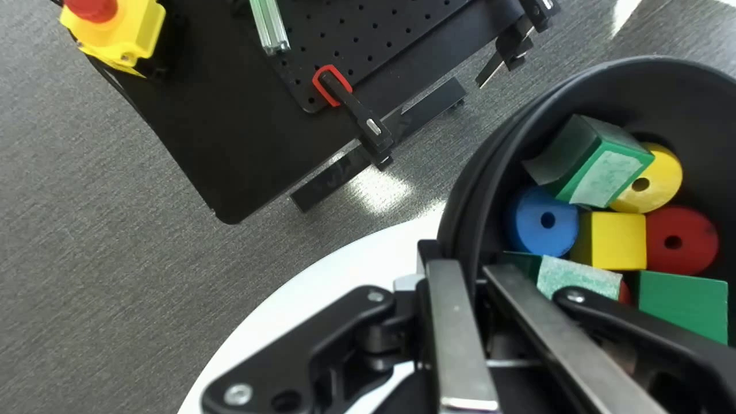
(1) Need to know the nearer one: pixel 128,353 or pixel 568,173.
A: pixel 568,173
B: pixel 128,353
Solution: A
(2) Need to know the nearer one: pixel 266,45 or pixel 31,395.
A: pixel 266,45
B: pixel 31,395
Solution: A
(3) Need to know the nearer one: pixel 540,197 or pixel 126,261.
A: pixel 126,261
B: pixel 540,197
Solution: B
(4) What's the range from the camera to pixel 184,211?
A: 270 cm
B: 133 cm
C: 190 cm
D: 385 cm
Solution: B
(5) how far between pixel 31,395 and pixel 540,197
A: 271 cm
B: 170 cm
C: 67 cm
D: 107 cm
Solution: B
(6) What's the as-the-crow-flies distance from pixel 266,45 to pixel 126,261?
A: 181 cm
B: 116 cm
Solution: B
